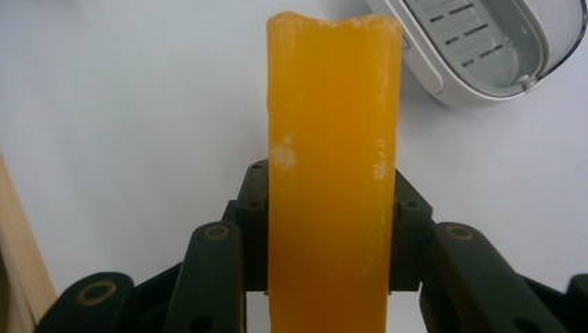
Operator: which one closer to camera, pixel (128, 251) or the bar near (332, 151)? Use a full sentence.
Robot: Checking pixel (128, 251) against the bar near (332, 151), the one with less depth is the bar near (332, 151).
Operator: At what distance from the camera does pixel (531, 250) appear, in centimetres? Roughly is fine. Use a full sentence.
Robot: The distance between the lens and pixel (531, 250) is 20 cm.
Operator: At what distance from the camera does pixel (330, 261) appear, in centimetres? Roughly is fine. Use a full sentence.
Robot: From the viewpoint of this photo, pixel (330, 261) is 7 cm away.
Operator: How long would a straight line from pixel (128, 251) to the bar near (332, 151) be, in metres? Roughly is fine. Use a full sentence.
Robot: Measured point to point, pixel (128, 251) and the bar near (332, 151) are 0.18 m apart.
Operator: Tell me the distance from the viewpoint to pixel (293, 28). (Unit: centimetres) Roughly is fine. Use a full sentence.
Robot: Seen from the camera, pixel (293, 28) lies at a depth of 7 cm.
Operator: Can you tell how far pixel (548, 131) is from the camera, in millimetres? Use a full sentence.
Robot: Pixel (548, 131) appears at a camera distance of 210 mm.
